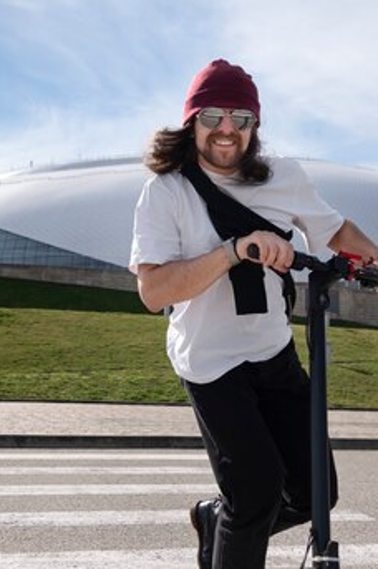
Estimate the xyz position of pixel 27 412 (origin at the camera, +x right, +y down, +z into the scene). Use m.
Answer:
(-2.24, 1.76, 11.85)

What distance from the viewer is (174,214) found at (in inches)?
110

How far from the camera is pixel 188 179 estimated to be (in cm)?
286

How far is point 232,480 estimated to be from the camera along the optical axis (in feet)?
8.76

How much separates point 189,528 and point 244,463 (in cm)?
300

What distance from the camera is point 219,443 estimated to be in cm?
271

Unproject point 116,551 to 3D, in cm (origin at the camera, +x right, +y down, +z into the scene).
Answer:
(-40, 149, 482)

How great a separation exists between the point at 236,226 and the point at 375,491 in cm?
495

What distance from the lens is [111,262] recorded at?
201ft

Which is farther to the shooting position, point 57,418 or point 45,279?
point 45,279

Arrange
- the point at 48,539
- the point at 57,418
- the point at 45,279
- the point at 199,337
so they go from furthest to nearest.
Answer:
the point at 45,279
the point at 57,418
the point at 48,539
the point at 199,337

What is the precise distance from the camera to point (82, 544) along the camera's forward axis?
195 inches

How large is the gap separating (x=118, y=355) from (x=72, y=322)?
5.91 m

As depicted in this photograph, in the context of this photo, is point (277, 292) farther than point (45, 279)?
No

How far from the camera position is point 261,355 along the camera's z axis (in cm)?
283

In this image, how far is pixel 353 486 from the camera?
7.29 m

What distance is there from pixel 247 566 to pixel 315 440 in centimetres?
57

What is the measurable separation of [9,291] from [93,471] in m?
36.3

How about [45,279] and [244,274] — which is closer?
[244,274]

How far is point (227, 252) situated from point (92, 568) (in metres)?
2.57

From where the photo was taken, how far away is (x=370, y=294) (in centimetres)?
4527

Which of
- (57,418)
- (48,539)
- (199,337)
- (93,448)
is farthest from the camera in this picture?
(57,418)

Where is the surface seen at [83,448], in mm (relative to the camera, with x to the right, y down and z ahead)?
(-1157, 1800, 9442)
